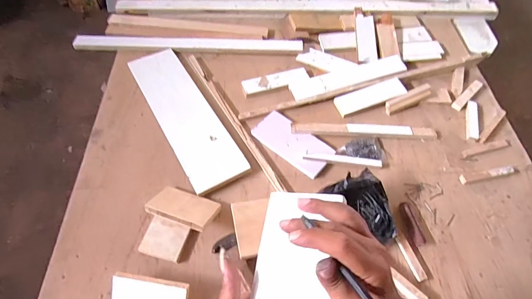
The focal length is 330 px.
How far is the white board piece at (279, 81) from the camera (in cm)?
103.2
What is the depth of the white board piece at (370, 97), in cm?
99.6
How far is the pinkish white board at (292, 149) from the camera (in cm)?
90.1
